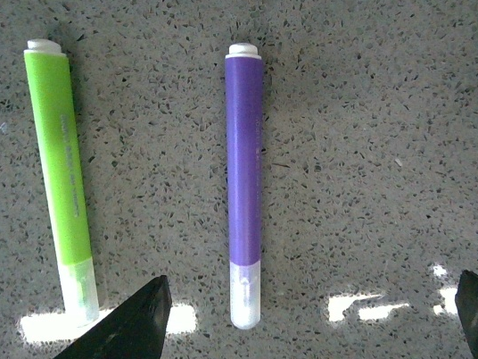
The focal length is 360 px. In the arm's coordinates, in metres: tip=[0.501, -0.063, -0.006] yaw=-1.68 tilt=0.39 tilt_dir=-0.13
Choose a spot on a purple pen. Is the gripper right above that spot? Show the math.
Purple pen: at (243, 63)
Going straight down, the gripper lands at: (290, 233)
Offset right in the image ≈ -0.022 m
Offset up in the image ≈ 0.075 m
Image right, in the arm's axes = (cos(yaw), sin(yaw)) = (cos(-1.68), sin(-1.68)) = (-0.109, -0.994)
Image up, in the arm's axes = (-sin(yaw), cos(yaw)) = (0.994, -0.109)
Move = offset right × image right + offset up × image up = -0.022 × (-0.109, -0.994) + 0.075 × (0.994, -0.109) = (0.077, 0.014) m
Target = tip + move = (0.501, -0.063) + (0.077, 0.014) = (0.578, -0.049) m
Distance to move = √(0.077² + 0.014²) = 0.078 m
Lined up (within 0.02 m)? 0.078 ≥ 0.02, so no
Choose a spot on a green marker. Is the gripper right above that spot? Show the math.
Green marker: at (45, 60)
Going straight down, the gripper lands at: (290, 233)
Offset right in the image ≈ -0.103 m
Offset up in the image ≈ 0.074 m
Image right, in the arm's axes = (cos(yaw), sin(yaw)) = (cos(-1.68), sin(-1.68)) = (-0.109, -0.994)
Image up, in the arm's axes = (-sin(yaw), cos(yaw)) = (0.994, -0.109)
Move = offset right × image right + offset up × image up = -0.103 × (-0.109, -0.994) + 0.074 × (0.994, -0.109) = (0.085, 0.094) m
Target = tip + move = (0.501, -0.063) + (0.085, 0.094) = (0.586, 0.031) m
Distance to move = √(0.085² + 0.094²) = 0.127 m
Lined up (within 0.02 m)? 0.127 ≥ 0.02, so no
